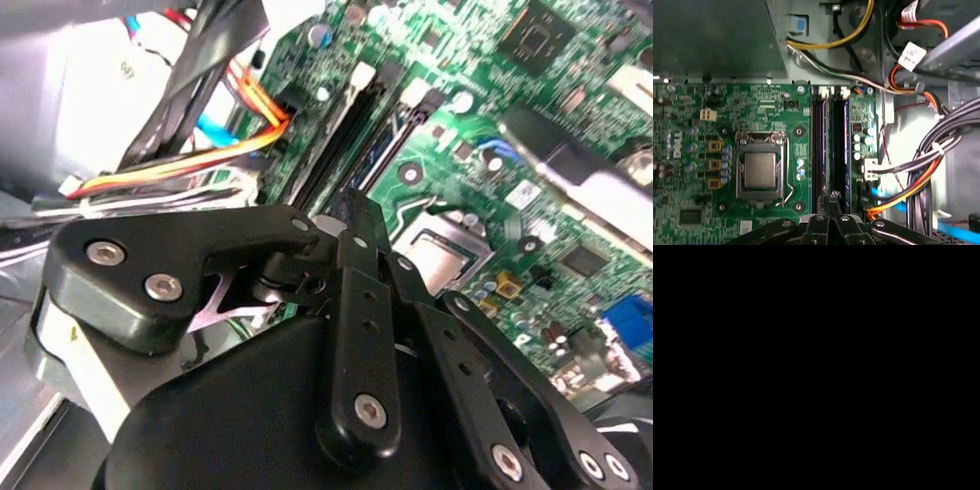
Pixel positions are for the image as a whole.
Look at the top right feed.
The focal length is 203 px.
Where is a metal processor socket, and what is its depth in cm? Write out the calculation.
Location: (761, 170)
Edge pixels: (764, 131), (764, 204)
Apparent span = 204 − 131 = 73 px
Actual span ≈ 7.2 cm
Distance from the camera = focal length × actual span ÷ apparent span = 203 × 7.2 ÷ 73 = 20.0 cm
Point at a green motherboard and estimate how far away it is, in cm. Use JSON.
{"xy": [775, 112], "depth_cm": 20.9}
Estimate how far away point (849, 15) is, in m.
0.232
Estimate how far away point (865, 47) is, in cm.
22.9
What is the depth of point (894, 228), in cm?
9.6
